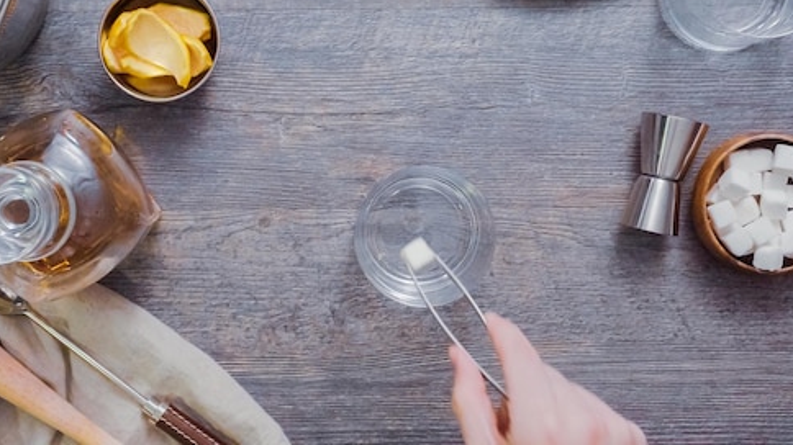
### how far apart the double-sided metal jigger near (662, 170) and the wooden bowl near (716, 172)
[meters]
The double-sided metal jigger near (662, 170) and the wooden bowl near (716, 172) are 0.04 meters apart.

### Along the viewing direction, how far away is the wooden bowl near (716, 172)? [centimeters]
The distance between the lens and the wooden bowl near (716, 172) is 106 centimeters.

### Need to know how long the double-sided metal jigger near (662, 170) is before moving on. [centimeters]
Judging from the image, the double-sided metal jigger near (662, 170) is about 8 centimeters long.

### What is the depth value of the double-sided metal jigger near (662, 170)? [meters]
The double-sided metal jigger near (662, 170) has a depth from the camera of 1.05 meters.

